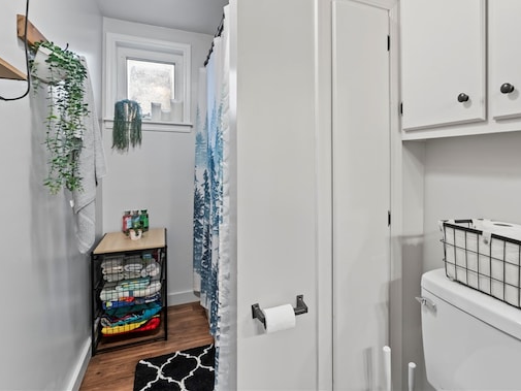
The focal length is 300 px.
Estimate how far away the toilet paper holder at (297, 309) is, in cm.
100.8
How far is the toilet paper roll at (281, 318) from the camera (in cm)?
96.4
